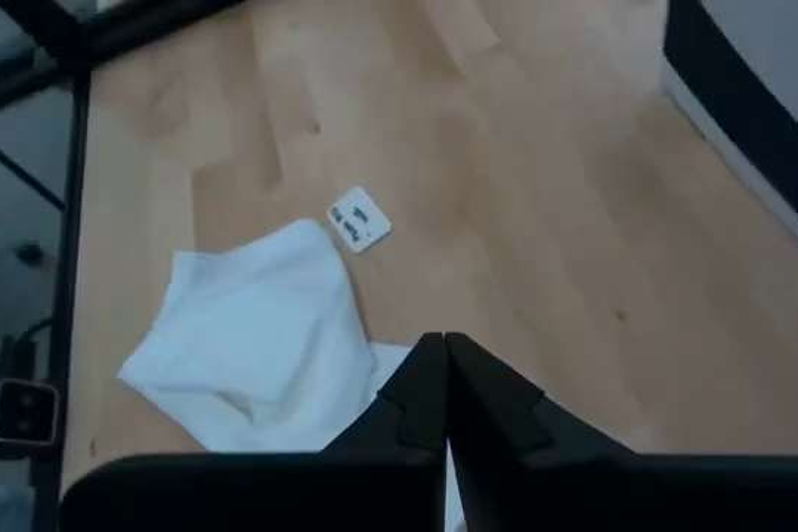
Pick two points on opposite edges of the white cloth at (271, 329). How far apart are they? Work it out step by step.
True size ≈ 15.8 cm
Opposite edges: (189, 432), (336, 249)
Size in the image = √((336 - 189)² + (432 - 249)²) = 235 px
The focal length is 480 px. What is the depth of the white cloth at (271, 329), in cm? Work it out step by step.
Depth = focal length · true size / size in the image = 480 · 15.8 / 235 = 32.3 cm
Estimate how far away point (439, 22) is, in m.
0.455
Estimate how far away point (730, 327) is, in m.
0.276
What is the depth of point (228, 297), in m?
0.340
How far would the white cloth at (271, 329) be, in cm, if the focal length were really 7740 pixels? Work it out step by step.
Depth = focal length · true size / size in the image = 7740 · 15.8 / 235 = 520.4 cm
